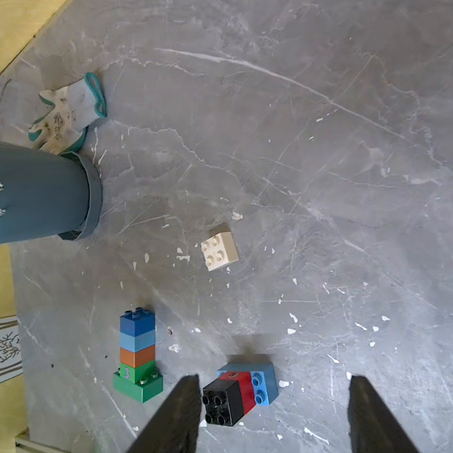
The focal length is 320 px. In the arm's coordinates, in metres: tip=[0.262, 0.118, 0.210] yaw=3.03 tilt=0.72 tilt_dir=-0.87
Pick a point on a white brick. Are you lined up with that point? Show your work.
White brick: pixel (219, 250)
Going straight down, the gripper lands at: (400, 278)
Gap right in the picture ≈ -0.183 m
Gap up in the picture ≈ 0.014 m
Picture right, in the arm's axes = (cos(yaw), sin(yaw)) = (cos(3.03), sin(3.03)) = (-0.994, 0.111)
Picture up, in the arm's axes = (-sin(yaw), cos(yaw)) = (-0.111, -0.994)
Move = gap right × picture right + gap up × picture up = -0.183 × (-0.994, 0.111) + 0.014 × (-0.111, -0.994) = (0.180, -0.034) m
Target = tip + move = (0.262, 0.118) + (0.180, -0.034) = (0.442, 0.084) m
Distance to move = √(0.180² + (-0.034)²) = 0.183 m
Lined up (within 0.02 m)? 0.183 ≥ 0.02, so no
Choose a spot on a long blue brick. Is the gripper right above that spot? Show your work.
Long blue brick: pixel (265, 382)
Going straight down, the gripper lands at: (400, 278)
Gap right in the picture ≈ -0.124 m
Gap up in the picture ≈ -0.108 m
Picture right, in the arm's axes = (cos(yaw), sin(yaw)) = (cos(3.03), sin(3.03)) = (-0.994, 0.111)
Picture up, in the arm's axes = (-sin(yaw), cos(yaw)) = (-0.111, -0.994)
Move = gap right × picture right + gap up × picture up = -0.124 × (-0.994, 0.111) + (-0.108) × (-0.111, -0.994) = (0.135, 0.094) m
Target = tip + move = (0.262, 0.118) + (0.135, 0.094) = (0.397, 0.212) m
Distance to move = √(0.135² + 0.094²) = 0.165 m
Lined up (within 0.02 m)? 0.165 ≥ 0.02, so no
